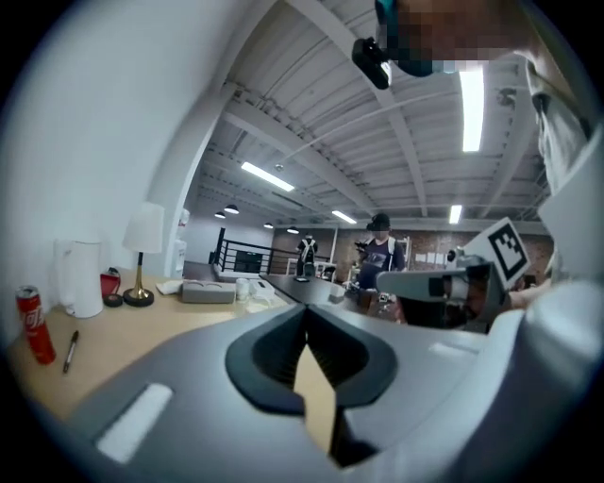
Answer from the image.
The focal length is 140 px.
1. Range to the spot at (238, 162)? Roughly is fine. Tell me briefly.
The z-distance from the camera to the spot at (238, 162) is 312 centimetres.
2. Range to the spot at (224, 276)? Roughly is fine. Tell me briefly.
The z-distance from the camera to the spot at (224, 276) is 320 centimetres.
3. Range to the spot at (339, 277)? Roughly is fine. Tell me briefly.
The z-distance from the camera to the spot at (339, 277) is 475 centimetres.
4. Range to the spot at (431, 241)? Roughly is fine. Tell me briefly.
The z-distance from the camera to the spot at (431, 241) is 332 centimetres.
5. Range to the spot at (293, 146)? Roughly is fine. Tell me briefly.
The z-distance from the camera to the spot at (293, 146) is 201 centimetres.
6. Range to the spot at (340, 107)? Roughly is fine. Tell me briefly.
The z-distance from the camera to the spot at (340, 107) is 144 centimetres.
